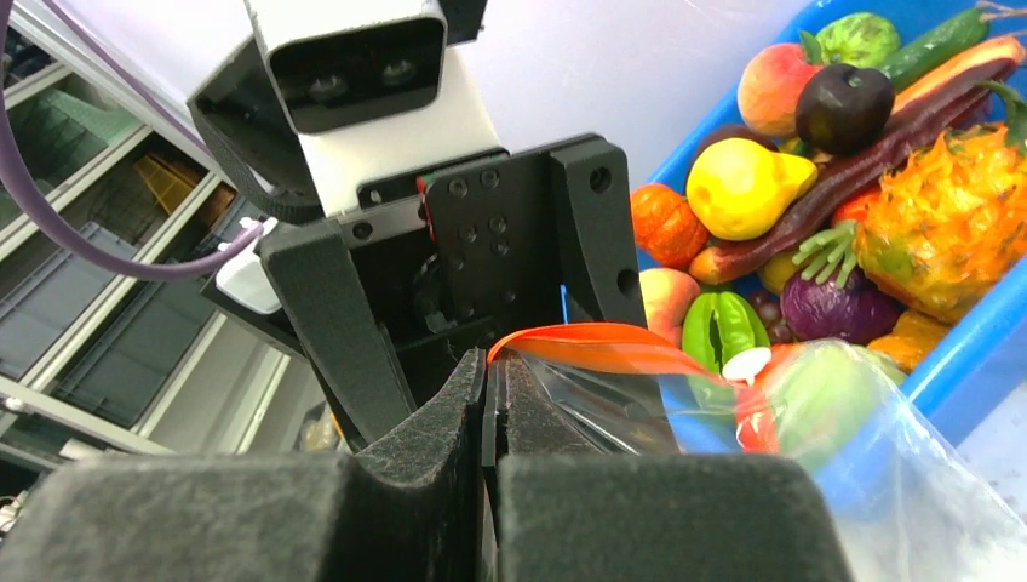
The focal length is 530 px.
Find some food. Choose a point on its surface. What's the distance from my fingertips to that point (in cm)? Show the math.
Where the fingertips would meet: pixel (493, 359), depth ≈ 14.9 cm
Food: pixel (746, 181), depth ≈ 36.2 cm
Ahead = object depth - fingertip depth = 36.2 - 14.9 = 21.3 cm
Right of the fingertips ≈ 16.6 cm
Down from the fingertips ≈ -9.7 cm
Straight-line distance = sqrt(ahead^2 + right^2 + down^2) = sqrt(21.3^2 + 16.6^2 + (-9.7)^2) = 28.7 cm
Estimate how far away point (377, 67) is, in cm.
13.2
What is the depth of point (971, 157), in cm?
28.6
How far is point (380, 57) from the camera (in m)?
0.13
